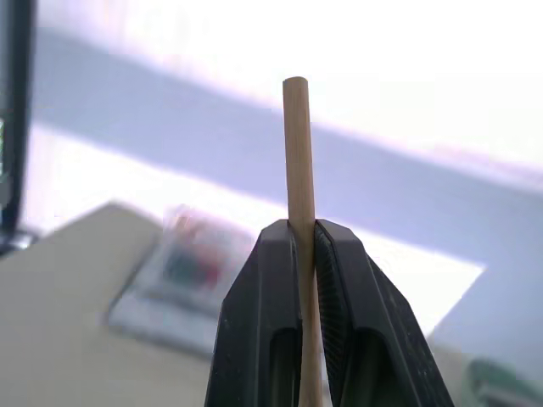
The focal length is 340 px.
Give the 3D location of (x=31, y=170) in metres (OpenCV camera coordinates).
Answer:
(-0.646, -0.093, 0.891)

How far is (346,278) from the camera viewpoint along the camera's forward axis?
0.224 feet

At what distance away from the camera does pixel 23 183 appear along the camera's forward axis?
2.998 feet

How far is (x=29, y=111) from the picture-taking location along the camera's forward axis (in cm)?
81.6

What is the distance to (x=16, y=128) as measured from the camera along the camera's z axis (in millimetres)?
811

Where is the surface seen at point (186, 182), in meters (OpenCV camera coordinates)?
(-0.208, -0.055, 0.820)

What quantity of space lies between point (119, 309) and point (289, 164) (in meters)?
0.395

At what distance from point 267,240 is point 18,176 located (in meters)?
1.072

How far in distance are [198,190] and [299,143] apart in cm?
74.9

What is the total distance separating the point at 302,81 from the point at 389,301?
0.225 ft

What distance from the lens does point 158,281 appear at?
1.542 feet

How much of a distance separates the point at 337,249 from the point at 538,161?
78.5 cm

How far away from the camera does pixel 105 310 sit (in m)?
0.405

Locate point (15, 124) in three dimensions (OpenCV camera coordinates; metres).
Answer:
(-0.624, -0.198, 0.805)

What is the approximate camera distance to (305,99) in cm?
10.1

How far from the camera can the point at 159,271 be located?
483mm

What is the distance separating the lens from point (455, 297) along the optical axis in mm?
818
